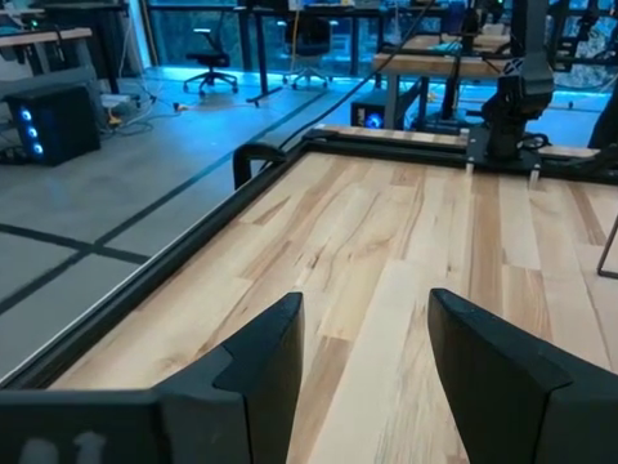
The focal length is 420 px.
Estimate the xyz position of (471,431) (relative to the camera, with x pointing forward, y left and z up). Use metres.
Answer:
(0.079, -0.032, -0.039)

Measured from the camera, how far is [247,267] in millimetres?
496

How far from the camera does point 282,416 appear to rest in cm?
7.8

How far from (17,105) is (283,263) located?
3.139m

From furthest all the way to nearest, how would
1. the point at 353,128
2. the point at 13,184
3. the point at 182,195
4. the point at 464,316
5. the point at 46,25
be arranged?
the point at 46,25, the point at 13,184, the point at 182,195, the point at 353,128, the point at 464,316

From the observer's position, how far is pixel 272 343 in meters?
0.074

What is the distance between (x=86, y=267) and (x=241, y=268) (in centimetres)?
175.1

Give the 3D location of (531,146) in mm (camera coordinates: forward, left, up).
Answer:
(738, -404, 156)

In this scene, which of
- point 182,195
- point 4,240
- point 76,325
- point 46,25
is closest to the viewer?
point 76,325

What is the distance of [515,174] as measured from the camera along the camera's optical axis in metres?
0.710

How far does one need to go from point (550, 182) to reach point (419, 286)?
400 mm

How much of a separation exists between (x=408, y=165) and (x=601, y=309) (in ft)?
1.382

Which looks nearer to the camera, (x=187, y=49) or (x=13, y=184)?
(x=13, y=184)

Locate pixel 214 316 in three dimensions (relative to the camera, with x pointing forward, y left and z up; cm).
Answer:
(42.2, 9.4, -8.5)

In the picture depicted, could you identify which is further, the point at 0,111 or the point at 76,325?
the point at 0,111

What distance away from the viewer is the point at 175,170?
296.8cm

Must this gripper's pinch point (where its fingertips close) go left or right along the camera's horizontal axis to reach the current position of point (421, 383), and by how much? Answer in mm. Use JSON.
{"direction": "right", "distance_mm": 79}

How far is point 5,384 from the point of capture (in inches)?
13.19

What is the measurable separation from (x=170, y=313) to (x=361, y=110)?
7.847 feet

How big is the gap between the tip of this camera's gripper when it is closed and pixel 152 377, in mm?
306

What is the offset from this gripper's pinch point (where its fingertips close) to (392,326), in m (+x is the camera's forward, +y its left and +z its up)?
(0.293, -0.066, -0.072)

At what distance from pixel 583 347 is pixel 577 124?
12.017 ft

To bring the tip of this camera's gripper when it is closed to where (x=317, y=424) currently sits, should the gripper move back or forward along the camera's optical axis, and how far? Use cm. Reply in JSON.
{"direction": "forward", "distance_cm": 20.3}

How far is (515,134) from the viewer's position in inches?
27.41

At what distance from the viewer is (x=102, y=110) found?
3446 mm

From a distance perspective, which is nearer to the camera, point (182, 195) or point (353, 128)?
point (353, 128)

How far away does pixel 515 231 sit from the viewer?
0.554 metres
